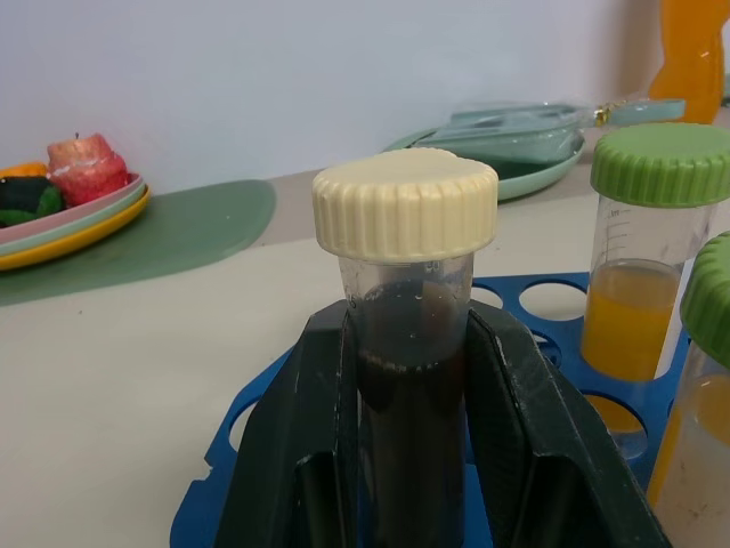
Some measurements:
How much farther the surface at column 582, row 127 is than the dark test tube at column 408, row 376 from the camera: 0.289 m.
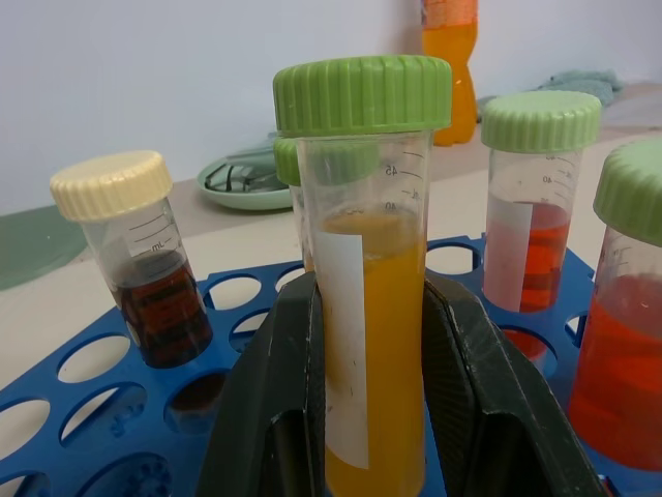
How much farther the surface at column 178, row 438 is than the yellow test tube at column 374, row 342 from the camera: 0.036 m.
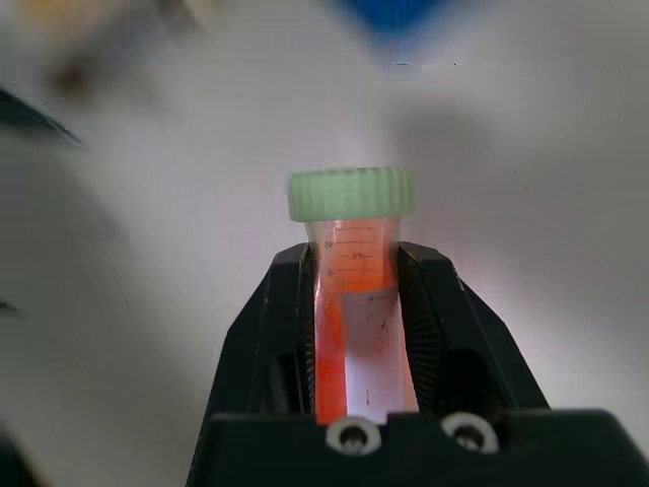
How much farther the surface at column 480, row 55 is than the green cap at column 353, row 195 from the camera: 0.070 m.
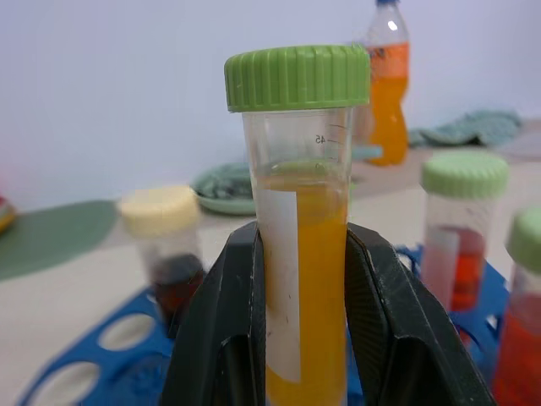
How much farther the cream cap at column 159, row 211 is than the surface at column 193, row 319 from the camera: 0.072 m.
